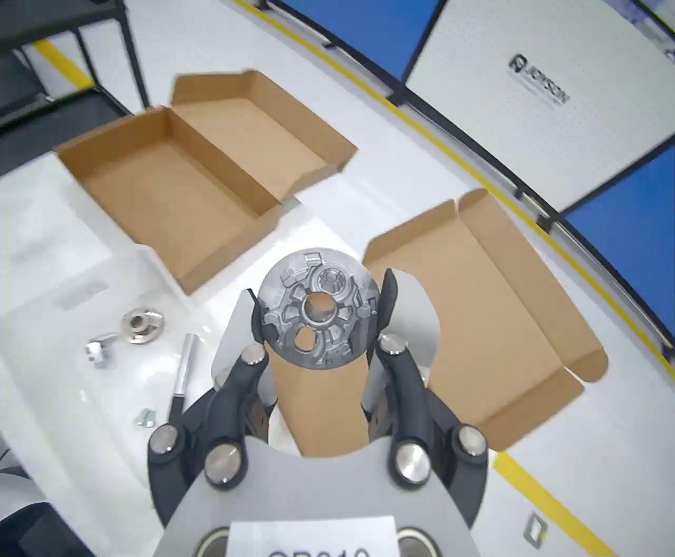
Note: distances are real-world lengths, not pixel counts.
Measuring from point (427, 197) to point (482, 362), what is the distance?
1.291m

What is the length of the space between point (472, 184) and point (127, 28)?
5.910ft

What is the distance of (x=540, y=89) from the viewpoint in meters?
1.305

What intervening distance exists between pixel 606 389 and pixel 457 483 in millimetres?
1952

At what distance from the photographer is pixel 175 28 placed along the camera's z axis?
154.1 centimetres

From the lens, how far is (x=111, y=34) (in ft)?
4.608

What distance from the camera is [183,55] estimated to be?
4.746ft

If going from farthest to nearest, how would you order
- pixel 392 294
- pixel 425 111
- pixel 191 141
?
pixel 425 111 > pixel 191 141 > pixel 392 294

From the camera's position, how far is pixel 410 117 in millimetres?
1773

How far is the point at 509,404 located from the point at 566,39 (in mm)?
1843

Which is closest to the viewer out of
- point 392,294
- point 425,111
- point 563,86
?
point 392,294

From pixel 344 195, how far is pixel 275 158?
0.855 meters

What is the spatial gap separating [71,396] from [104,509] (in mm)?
145

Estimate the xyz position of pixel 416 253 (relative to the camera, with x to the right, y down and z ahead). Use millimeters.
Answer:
(141, -42, 427)

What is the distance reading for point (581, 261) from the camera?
163.5 cm

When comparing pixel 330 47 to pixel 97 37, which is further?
pixel 330 47

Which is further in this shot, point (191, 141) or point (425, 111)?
point (425, 111)

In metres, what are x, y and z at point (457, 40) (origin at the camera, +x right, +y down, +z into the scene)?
(0.752, -1.438, 1.398)

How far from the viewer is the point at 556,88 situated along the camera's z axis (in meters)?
1.260

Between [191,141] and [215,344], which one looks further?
[191,141]

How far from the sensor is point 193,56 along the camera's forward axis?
1.465 meters

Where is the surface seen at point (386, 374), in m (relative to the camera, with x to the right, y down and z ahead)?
(0.017, 0.030, 0.082)

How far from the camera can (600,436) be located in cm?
115.0
